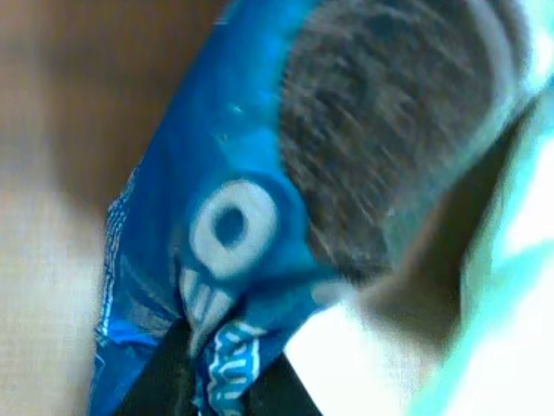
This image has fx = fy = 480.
fingertips to the blue packet:
0.001m to the right, then 0.021m up, then 0.001m back.
